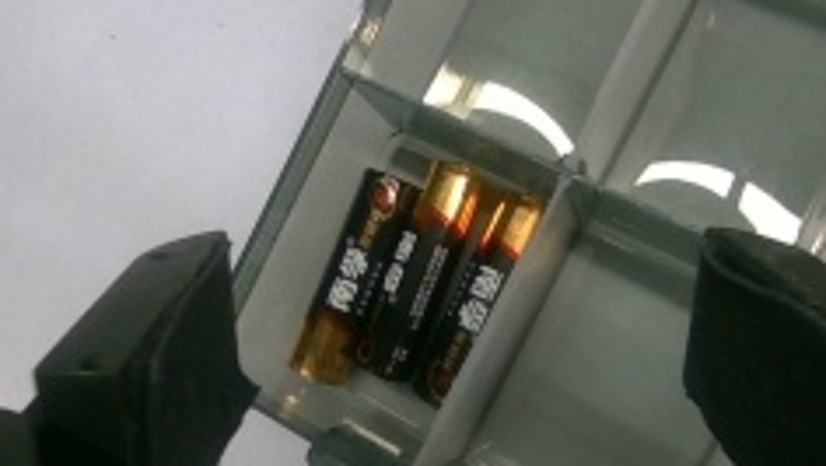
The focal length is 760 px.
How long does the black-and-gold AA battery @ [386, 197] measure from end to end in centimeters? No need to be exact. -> 5 cm
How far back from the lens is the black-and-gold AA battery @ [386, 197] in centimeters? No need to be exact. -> 17 cm
